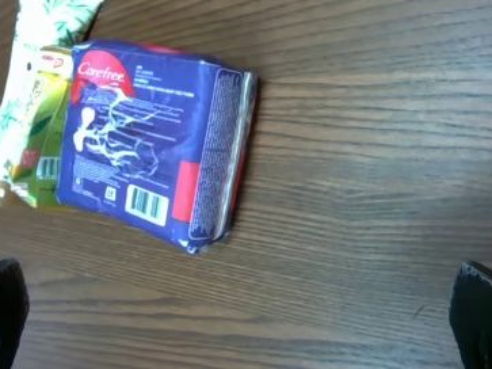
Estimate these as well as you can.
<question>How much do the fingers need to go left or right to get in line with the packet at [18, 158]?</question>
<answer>6.7 in to the left, more or less.</answer>
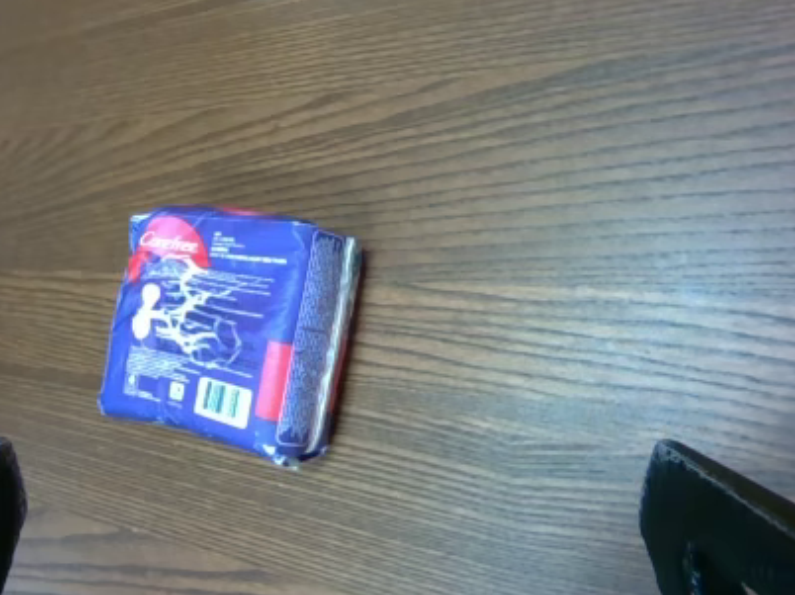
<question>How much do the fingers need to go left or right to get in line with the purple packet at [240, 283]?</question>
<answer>1.9 in to the left, more or less.</answer>
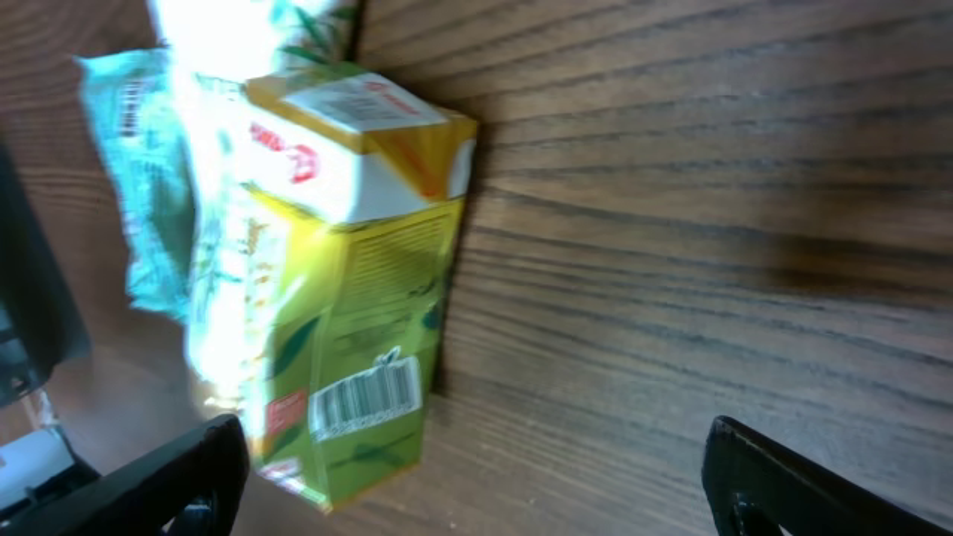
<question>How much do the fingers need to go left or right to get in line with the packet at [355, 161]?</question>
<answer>1.0 in to the left, more or less.</answer>
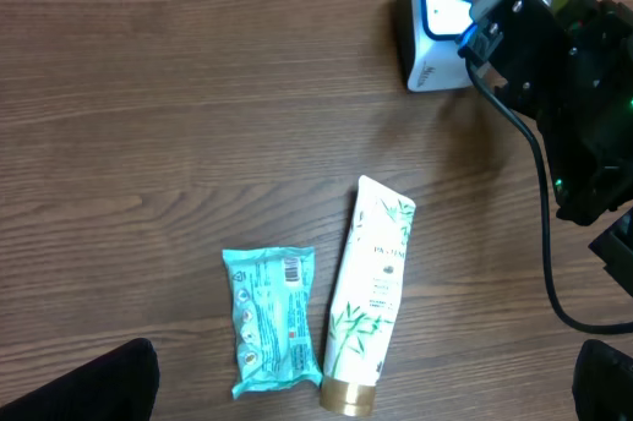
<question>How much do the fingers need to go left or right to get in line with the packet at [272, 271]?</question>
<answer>3.2 in to the left, more or less.</answer>
